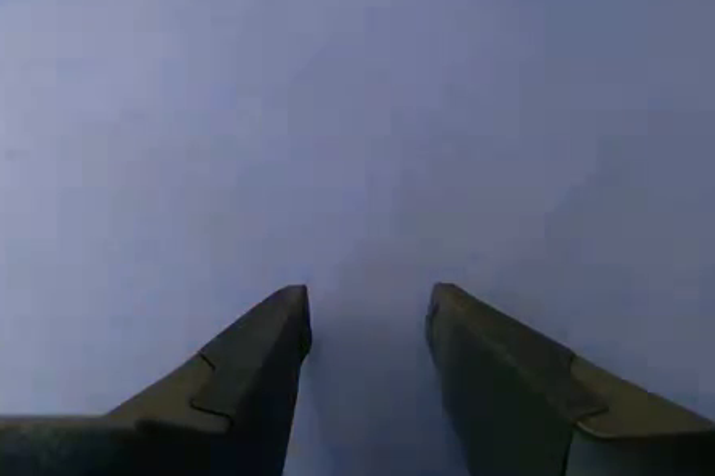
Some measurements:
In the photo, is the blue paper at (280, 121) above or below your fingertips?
above
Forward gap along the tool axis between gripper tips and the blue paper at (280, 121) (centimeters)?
4.3
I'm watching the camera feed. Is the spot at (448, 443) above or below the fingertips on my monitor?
below
